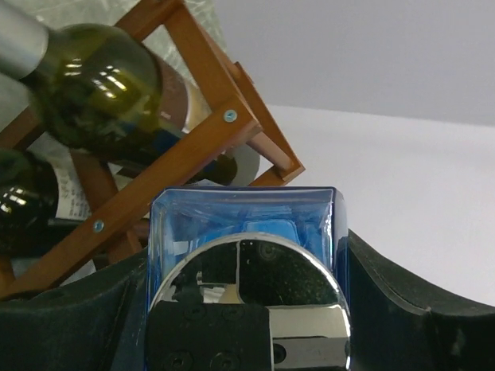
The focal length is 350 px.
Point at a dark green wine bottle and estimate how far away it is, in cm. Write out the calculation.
Position in the image: (9, 201)
Opposite edges: (12, 150), (12, 256)
Size in pixels = 256 − 150 = 106 px
True size ≈ 6.9 cm
Distance from the camera = focal length × true size ÷ size in pixels = 350 × 6.9 ÷ 106 = 22.8 cm
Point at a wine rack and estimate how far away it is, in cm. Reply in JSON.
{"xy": [239, 123], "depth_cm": 19.1}
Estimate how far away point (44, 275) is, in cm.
21.1
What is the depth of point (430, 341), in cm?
5.7
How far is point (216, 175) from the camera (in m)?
0.260
